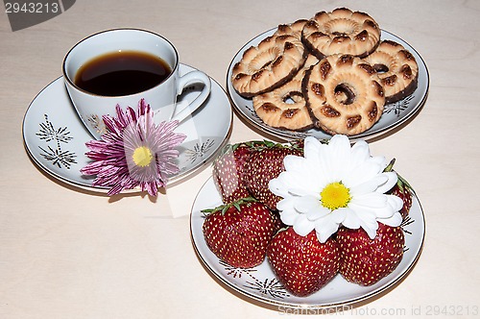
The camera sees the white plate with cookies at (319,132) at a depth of 27.3 inches.
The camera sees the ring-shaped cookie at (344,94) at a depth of 28.1 inches.
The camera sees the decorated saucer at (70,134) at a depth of 27.4 inches.
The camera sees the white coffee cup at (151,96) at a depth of 25.6 inches.
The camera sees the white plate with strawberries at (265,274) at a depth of 23.5 inches.
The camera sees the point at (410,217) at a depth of 23.7 inches.
